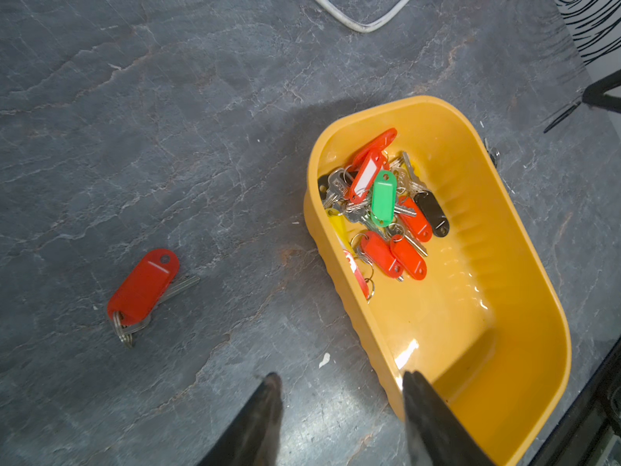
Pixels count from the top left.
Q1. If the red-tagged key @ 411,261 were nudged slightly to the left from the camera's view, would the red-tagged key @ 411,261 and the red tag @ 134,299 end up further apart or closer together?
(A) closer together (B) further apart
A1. (A)

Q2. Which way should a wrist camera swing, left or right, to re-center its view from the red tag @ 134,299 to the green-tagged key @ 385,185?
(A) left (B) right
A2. (B)

